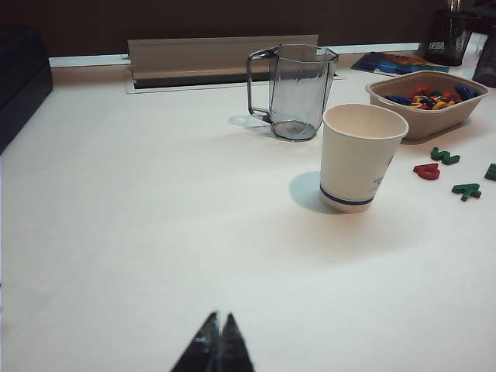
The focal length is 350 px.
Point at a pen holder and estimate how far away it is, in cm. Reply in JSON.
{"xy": [445, 48], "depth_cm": 76.4}
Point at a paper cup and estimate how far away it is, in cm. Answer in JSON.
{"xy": [362, 154], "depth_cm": 29.2}
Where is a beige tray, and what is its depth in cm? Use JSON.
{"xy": [426, 123], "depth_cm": 44.5}
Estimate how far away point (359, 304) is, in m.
0.25
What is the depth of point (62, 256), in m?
0.28
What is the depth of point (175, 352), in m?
0.22
